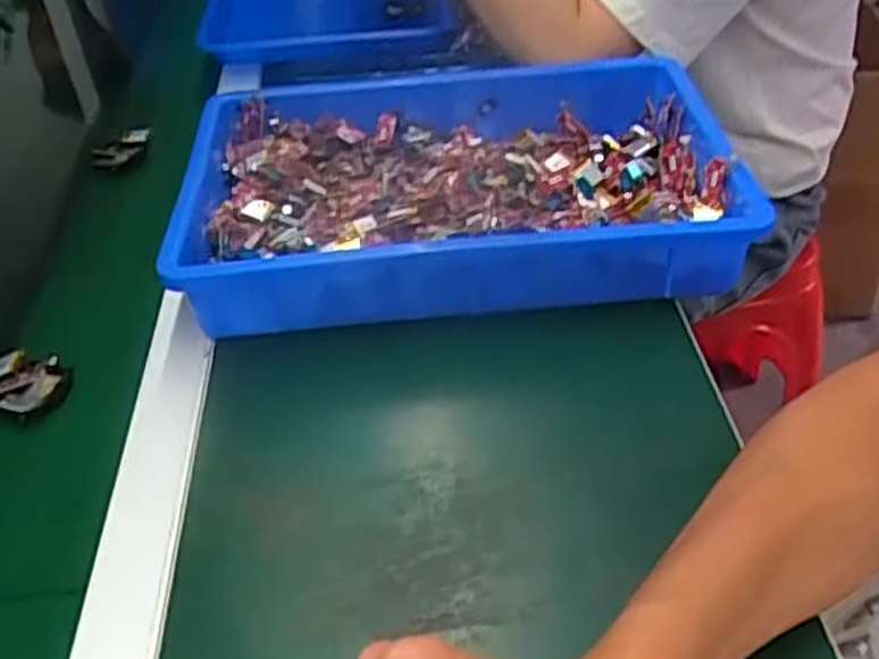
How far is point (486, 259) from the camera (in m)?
0.61
